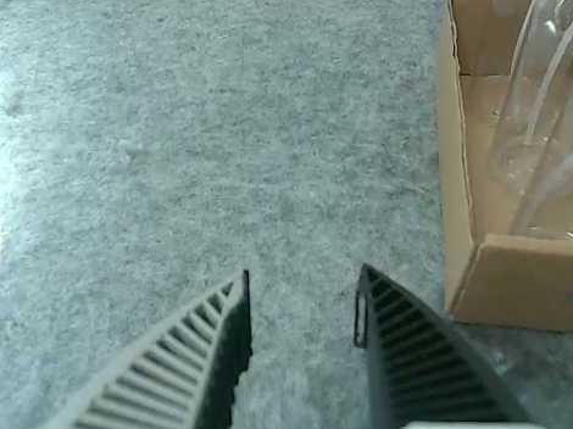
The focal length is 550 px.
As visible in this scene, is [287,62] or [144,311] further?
[287,62]

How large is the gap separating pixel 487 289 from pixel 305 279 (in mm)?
74

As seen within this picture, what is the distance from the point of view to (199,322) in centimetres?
10.8

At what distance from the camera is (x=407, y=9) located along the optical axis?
341 millimetres

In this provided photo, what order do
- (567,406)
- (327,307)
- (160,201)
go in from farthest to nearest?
(160,201) → (327,307) → (567,406)

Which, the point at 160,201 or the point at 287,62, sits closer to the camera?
the point at 160,201

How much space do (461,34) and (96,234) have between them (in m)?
0.203

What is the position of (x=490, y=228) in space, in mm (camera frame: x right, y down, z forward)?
(89, 6, 236)

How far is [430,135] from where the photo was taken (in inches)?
10.71

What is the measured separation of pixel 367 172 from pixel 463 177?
75mm

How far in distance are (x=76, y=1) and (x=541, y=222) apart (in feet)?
1.091

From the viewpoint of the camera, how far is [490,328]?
0.208 m

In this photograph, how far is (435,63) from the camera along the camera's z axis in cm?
29.1

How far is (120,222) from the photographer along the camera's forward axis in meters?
0.255

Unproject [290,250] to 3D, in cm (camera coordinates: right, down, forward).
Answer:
(0.2, 1.6, 23.7)

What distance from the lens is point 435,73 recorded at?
28.8 cm

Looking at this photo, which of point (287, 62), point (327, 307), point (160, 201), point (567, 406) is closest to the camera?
point (567, 406)

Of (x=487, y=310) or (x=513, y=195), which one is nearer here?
(x=487, y=310)

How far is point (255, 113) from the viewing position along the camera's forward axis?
0.960 ft

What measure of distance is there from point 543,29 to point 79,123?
0.754 feet

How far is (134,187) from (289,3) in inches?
6.64

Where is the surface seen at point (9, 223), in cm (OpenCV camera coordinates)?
(-12.8, 0.4, 26.1)

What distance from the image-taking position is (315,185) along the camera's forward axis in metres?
0.259
